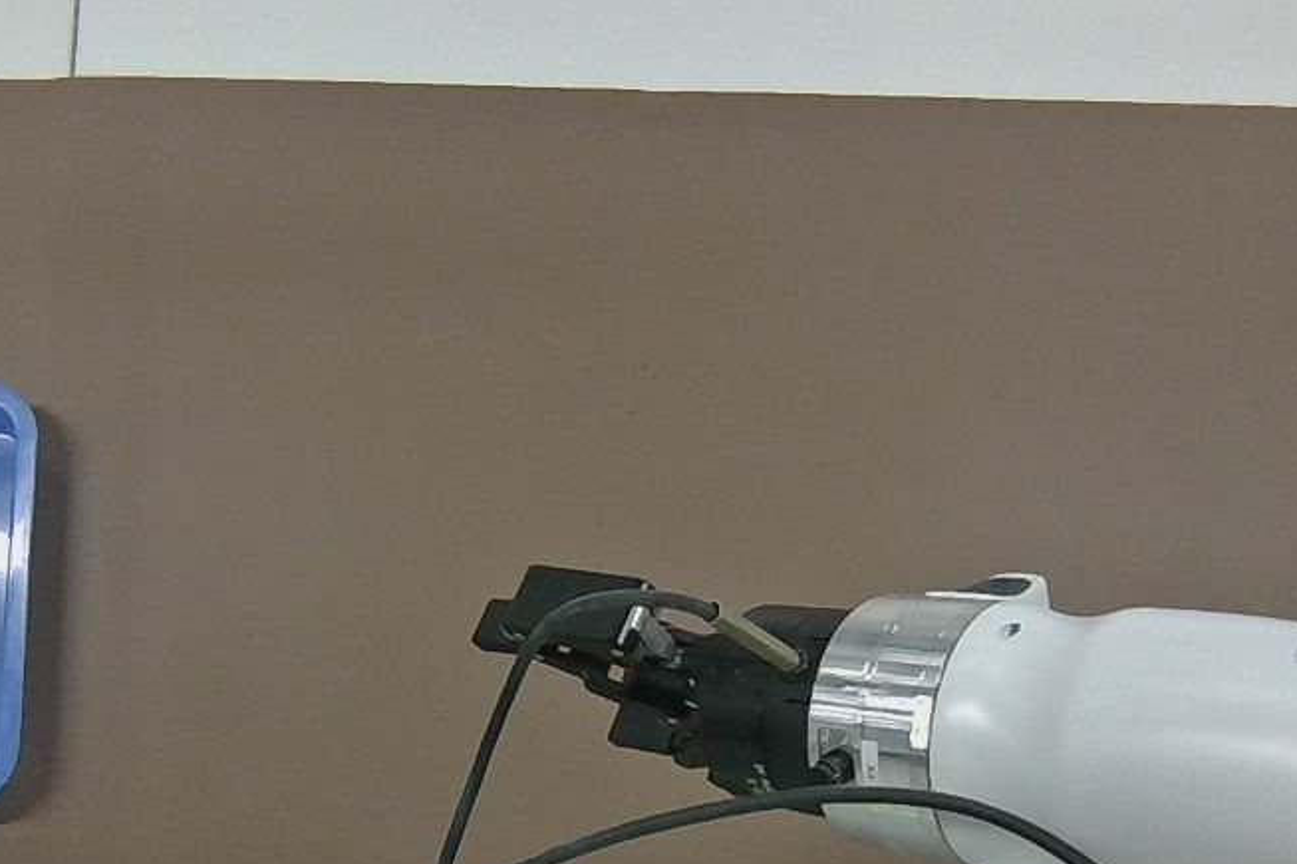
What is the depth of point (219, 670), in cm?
87.8
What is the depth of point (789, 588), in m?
0.89
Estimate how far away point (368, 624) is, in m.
0.88
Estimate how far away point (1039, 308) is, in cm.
92.2
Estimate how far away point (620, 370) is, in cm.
90.5
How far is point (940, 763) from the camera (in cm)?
42.1
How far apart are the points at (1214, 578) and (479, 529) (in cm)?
48.2
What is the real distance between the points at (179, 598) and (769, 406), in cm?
40.6
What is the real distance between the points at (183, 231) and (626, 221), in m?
0.30
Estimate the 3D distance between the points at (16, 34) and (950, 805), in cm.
87.0
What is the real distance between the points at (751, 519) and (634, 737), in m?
0.31
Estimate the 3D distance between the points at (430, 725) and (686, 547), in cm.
20.2
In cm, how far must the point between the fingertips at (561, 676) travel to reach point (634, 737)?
4.6
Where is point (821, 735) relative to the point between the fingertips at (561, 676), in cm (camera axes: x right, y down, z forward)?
9.5, 1.3, -15.2
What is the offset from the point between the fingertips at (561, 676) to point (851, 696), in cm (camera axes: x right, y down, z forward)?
10.4, 0.0, -15.8
